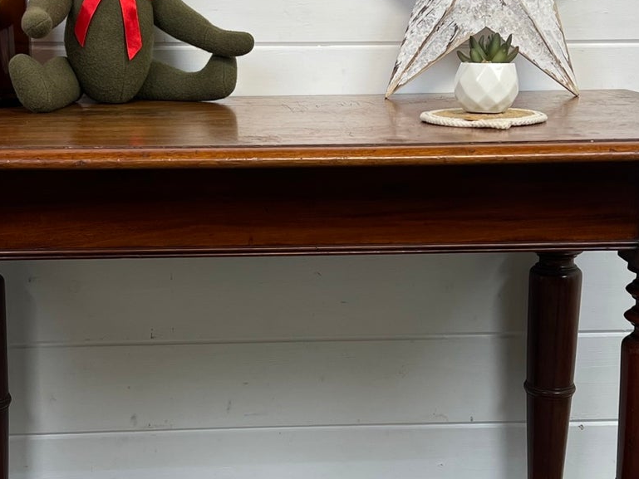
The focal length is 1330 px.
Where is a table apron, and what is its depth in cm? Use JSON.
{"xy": [292, 207], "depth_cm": 137.2}
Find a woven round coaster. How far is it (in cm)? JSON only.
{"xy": [484, 118], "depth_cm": 145.8}
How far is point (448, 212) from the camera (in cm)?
138.4
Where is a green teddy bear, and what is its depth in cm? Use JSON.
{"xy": [116, 12], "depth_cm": 156.0}
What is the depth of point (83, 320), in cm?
181.2
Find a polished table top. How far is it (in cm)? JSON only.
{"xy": [278, 139], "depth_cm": 133.6}
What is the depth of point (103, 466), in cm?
185.4
